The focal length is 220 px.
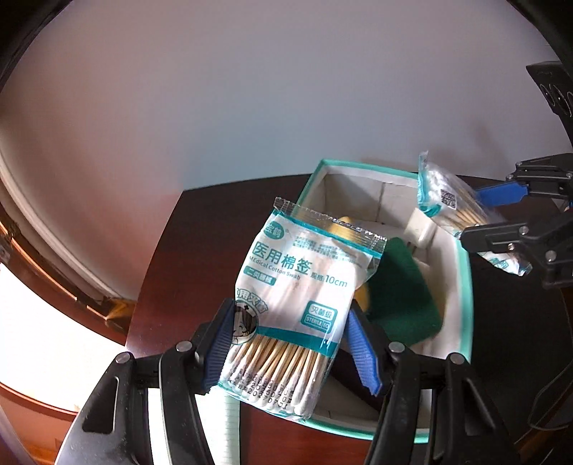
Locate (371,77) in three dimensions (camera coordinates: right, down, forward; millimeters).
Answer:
(135, -273, 262)

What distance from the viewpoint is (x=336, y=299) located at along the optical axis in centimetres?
10.9

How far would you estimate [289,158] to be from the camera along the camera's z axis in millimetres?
398

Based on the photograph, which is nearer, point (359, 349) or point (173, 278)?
point (359, 349)

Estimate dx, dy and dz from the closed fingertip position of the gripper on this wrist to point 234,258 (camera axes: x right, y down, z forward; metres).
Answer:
(-0.080, -0.016, 0.190)

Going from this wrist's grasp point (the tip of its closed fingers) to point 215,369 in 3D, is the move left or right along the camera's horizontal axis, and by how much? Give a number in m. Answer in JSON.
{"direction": "left", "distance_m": 0.029}

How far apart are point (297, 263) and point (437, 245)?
21.2 centimetres

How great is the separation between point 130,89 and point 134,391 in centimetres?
45.7

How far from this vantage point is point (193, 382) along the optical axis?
0.06 metres

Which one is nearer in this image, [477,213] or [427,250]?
[477,213]

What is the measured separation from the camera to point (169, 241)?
1.188 ft

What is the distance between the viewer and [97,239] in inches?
23.35

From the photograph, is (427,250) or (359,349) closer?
(359,349)

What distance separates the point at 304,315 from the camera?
107 millimetres

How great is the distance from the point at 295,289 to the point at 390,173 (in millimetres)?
214

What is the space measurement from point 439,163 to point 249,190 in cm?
41.3

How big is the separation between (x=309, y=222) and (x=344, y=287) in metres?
0.04

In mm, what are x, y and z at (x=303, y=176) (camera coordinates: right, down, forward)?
(31, -139, 425)

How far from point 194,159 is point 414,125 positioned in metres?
0.43

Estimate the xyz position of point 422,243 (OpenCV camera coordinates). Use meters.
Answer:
(0.177, -0.003, 0.254)

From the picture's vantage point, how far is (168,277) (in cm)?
31.4

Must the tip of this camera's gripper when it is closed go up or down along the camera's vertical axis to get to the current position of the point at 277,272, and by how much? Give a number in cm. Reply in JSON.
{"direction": "up", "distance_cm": 2.1}

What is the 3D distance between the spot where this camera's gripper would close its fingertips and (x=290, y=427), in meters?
0.16

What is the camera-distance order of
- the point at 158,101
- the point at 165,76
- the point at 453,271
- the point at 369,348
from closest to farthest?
the point at 369,348, the point at 453,271, the point at 165,76, the point at 158,101

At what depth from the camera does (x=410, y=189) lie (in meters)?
0.25

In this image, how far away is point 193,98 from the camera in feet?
0.95

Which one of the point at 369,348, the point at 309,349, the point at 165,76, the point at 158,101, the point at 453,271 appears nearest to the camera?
the point at 369,348
